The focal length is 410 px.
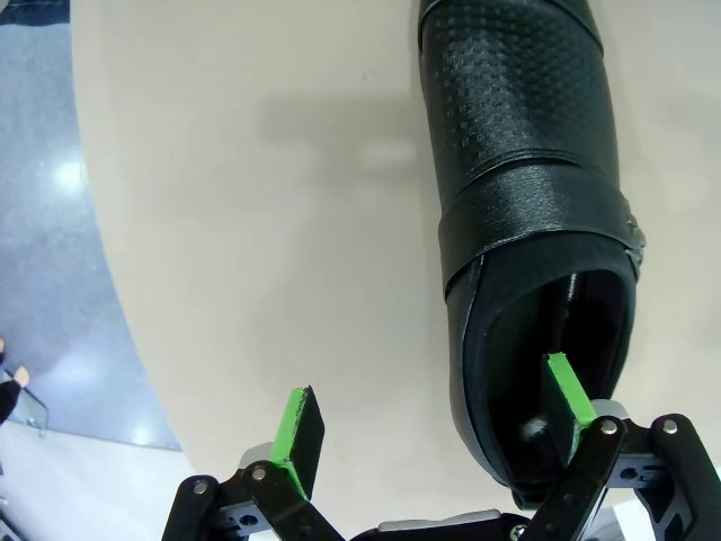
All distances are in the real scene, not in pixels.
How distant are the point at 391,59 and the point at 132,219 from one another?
169 mm

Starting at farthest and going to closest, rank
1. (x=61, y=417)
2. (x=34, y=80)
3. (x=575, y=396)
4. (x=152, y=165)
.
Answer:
1. (x=61, y=417)
2. (x=34, y=80)
3. (x=152, y=165)
4. (x=575, y=396)

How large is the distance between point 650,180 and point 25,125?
1741 mm

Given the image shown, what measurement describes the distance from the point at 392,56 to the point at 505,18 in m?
0.065

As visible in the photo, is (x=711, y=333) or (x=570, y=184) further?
(x=711, y=333)

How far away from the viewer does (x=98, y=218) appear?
0.706 feet

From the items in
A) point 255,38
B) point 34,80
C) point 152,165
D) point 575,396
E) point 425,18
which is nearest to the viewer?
point 575,396

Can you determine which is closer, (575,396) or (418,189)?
(575,396)

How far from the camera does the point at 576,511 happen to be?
6.6 centimetres

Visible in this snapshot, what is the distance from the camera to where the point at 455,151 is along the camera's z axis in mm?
133

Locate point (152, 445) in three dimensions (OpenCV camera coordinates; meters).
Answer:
(-0.981, 0.790, 1.628)

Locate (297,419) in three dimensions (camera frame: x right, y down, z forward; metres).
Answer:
(-0.020, 0.044, 0.119)

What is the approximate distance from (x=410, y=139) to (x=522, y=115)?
0.259 feet

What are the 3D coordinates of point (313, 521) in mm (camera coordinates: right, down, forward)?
(-10, 53, 77)

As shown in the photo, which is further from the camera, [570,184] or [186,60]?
[186,60]

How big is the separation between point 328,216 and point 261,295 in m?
0.061

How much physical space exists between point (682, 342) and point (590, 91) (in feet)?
0.684

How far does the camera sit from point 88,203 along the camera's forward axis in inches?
46.25

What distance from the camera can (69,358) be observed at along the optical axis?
146.5cm

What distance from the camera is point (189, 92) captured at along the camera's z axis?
185mm

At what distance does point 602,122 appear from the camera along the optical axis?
0.129 metres

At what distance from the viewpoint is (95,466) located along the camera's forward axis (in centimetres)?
172.6

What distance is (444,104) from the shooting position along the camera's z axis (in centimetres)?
13.6
